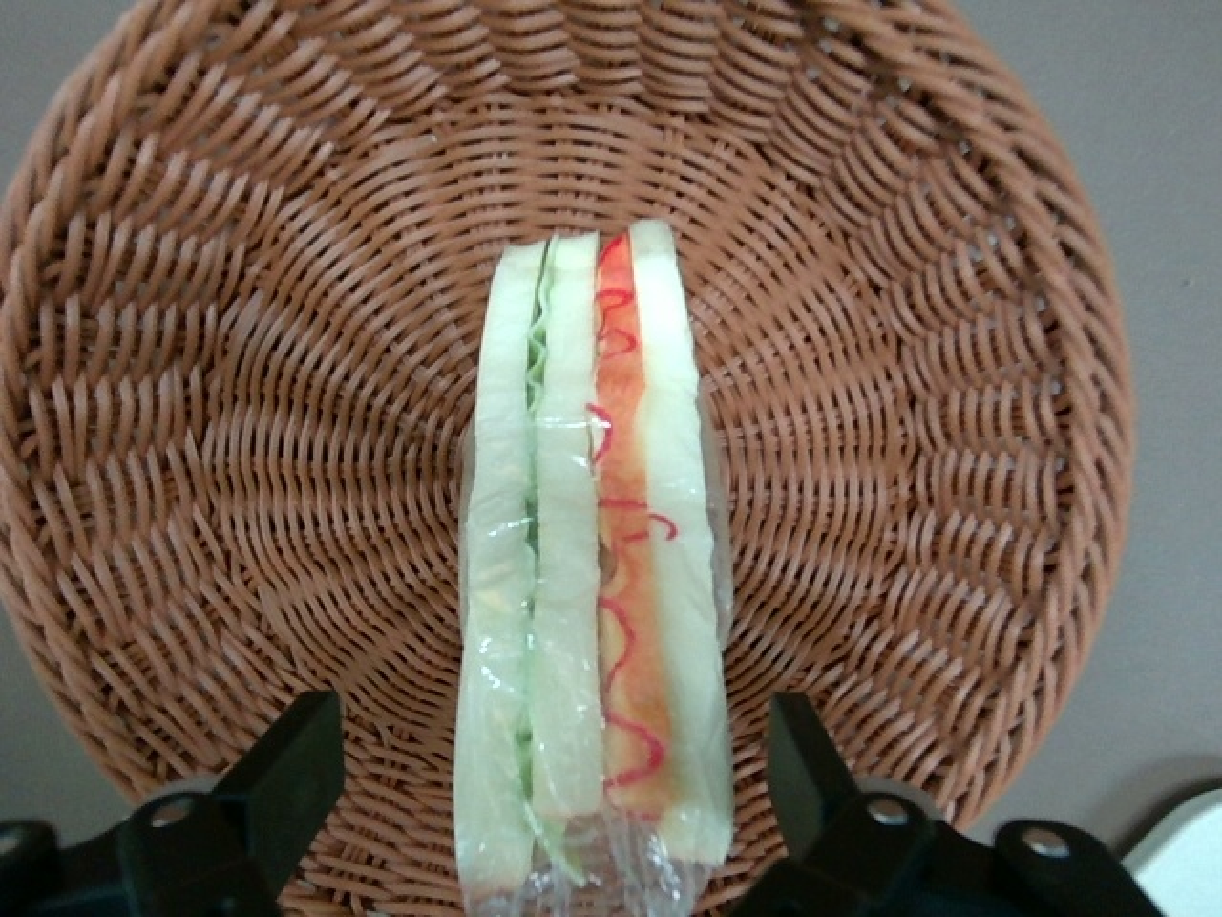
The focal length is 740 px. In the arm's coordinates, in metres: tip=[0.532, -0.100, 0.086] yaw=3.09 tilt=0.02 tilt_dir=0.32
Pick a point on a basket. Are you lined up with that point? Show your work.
Basket: pixel (270, 195)
Spot straight below the gripper: (561, 705)
Offset right in the picture ~ -0.084 m
Offset up in the picture ~ 0.121 m
Picture right, in the arm's axes = (cos(yaw), sin(yaw)) = (cos(3.09), sin(3.09)) = (-0.999, 0.052)
Picture up, in the arm's axes = (-sin(yaw), cos(yaw)) = (-0.052, -0.999)
Move = offset right * picture right + offset up * picture up = -0.084 * (-0.999, 0.052) + 0.121 * (-0.052, -0.999) = (0.078, -0.125) m
Target = tip + move = (0.532, -0.100) + (0.078, -0.125) = (0.610, -0.225) m
Distance to move = sqrt(0.078**2 + (-0.125)**2) = 0.147 m
Lined up (within 0.02 m)? 0.147 >= 0.02, so no
